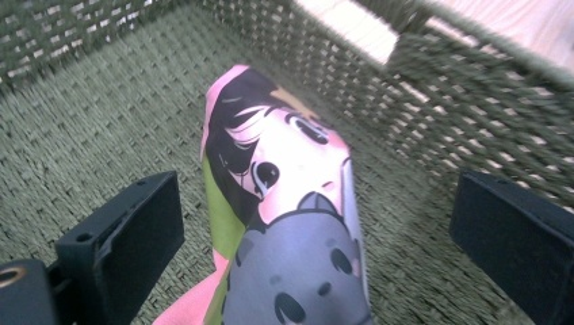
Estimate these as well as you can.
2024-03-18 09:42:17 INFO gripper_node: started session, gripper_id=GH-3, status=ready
How far would I have to move to get from the spot at pixel [48, 31] to the pink printed pouch near [284, 203] in a straight line in m? Use a full sentence. The direct distance between the spot at pixel [48, 31] and the pink printed pouch near [284, 203] works out to 0.252 meters.
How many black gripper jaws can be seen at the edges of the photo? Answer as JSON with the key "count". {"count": 2}
How far is the pink printed pouch near [284, 203] from where the picture was taken in m? Use a full sentence. Measured from the camera, the pink printed pouch near [284, 203] is 0.118 meters away.
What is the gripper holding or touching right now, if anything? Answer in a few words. Nothing, its jaws are open
In terms of distance to the camera, which is greater: the spot at pixel [548, 111] or the spot at pixel [48, 31]? Use a full sentence. Seen from the camera, of the spot at pixel [548, 111] and the spot at pixel [48, 31] the further one is the spot at pixel [48, 31].
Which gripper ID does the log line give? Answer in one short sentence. The gripper ID in the log line is GH-3.
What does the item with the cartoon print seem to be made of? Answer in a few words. Soft printed fabric
